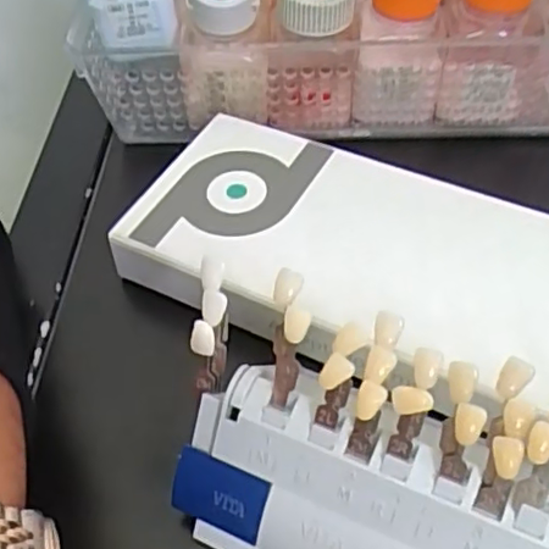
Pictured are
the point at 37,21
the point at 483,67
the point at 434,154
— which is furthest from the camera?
the point at 37,21

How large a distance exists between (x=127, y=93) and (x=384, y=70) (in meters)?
0.119

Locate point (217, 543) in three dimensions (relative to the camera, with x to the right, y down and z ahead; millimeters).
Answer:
(-18, 87, 231)

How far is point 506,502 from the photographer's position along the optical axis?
7.63 inches

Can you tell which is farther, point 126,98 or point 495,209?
point 126,98

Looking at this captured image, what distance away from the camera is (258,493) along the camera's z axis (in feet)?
0.721

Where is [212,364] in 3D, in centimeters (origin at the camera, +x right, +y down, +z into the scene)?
(-1.9, 2.8, 22.3)

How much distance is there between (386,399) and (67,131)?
233 mm

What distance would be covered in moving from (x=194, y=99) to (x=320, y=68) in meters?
0.061

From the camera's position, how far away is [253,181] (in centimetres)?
30.5

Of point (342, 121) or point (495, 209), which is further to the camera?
point (342, 121)

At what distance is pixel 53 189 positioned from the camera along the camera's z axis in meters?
0.369

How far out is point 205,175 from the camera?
1.017 feet

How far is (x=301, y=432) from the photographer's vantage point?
0.700 feet

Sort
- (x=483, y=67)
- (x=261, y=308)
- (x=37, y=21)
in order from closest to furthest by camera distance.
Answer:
(x=261, y=308), (x=483, y=67), (x=37, y=21)

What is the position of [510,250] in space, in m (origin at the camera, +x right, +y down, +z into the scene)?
(0.093, -0.009, 0.279)

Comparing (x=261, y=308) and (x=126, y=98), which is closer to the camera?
(x=261, y=308)

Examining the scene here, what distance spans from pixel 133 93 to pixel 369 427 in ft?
0.668

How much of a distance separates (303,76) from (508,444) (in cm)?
20.0

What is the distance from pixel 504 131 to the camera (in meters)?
0.348

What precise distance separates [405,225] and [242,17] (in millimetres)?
121

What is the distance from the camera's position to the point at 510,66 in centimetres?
32.1

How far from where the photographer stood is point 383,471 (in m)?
0.204
